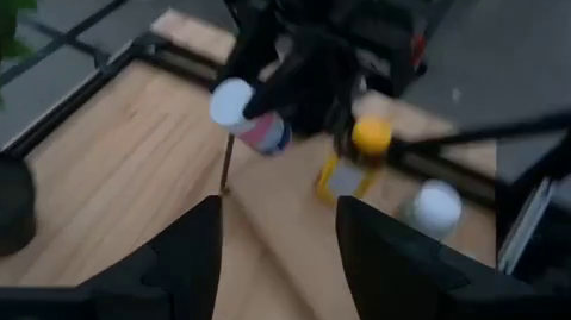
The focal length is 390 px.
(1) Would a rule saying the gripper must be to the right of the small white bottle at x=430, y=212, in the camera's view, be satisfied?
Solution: no
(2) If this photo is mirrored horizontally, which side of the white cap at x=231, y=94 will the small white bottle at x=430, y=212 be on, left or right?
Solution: left
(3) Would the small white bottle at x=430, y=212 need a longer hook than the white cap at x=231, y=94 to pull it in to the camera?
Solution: yes
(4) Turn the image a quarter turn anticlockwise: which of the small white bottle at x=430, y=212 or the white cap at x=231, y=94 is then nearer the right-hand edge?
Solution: the small white bottle
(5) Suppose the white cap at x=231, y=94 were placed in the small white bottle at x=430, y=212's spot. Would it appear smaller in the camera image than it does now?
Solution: yes
